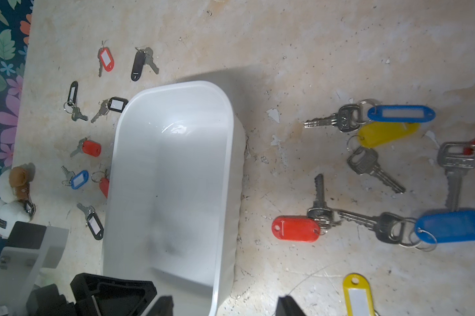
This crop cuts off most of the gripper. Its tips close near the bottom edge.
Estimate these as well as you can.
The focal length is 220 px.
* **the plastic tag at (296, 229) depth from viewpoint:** 9.1 inches
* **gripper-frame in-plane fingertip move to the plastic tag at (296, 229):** 3.3 inches to the right / 2.2 inches down
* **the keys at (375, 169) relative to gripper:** 5.8 inches to the right / 0.3 inches up / 5.1 inches forward
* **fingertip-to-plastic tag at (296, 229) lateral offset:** 3.3 inches to the right
